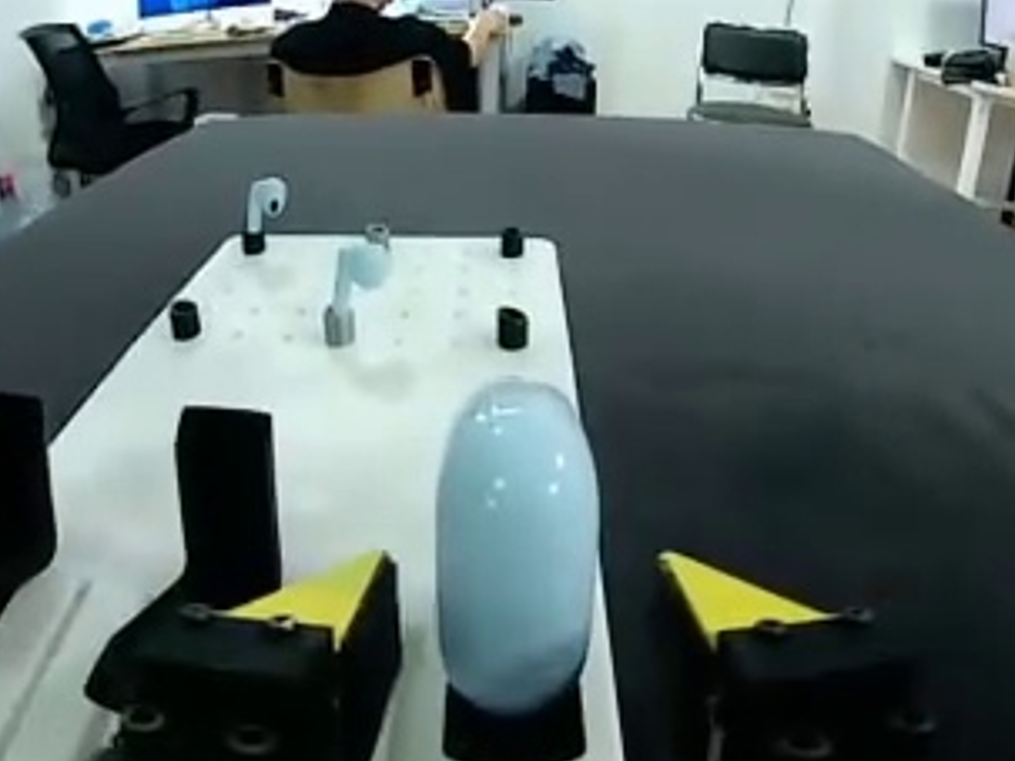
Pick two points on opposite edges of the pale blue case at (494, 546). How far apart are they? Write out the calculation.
Real span ≈ 2.2 cm
Opposite edges: (437, 546), (597, 546)
Apparent span = 597 − 437 = 160 px
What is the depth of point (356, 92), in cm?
158.3
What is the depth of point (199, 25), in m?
2.36
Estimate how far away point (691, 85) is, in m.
2.64
